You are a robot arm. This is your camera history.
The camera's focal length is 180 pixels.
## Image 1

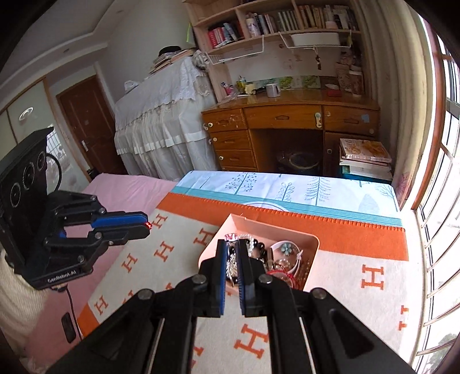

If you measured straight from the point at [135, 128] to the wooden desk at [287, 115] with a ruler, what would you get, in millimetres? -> 1535 mm
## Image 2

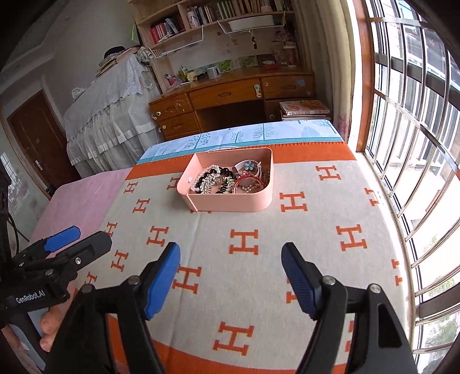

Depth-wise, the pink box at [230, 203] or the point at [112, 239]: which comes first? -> the pink box at [230, 203]
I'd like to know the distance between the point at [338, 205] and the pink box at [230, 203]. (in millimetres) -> 192 mm
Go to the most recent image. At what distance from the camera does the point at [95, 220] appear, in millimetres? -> 633 mm
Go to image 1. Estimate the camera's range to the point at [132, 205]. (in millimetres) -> 847 mm
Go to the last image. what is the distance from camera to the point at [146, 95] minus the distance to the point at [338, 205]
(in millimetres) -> 896 mm
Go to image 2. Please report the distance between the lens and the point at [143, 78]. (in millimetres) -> 1086 mm
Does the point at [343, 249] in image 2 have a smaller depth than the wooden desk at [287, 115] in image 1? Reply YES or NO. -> YES
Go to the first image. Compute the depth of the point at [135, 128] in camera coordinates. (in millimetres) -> 1583 mm
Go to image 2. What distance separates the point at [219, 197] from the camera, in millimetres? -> 296 mm
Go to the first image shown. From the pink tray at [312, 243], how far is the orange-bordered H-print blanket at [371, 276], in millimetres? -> 131 mm
